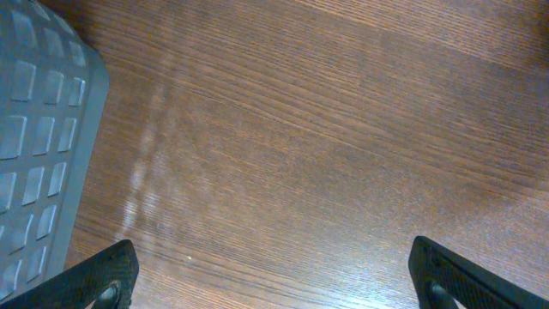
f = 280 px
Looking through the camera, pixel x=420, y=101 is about 24.2 centimetres away.
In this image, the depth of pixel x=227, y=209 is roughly 26.2 centimetres.
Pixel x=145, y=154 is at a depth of 26.5 centimetres.
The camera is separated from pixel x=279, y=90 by 25.1 centimetres.
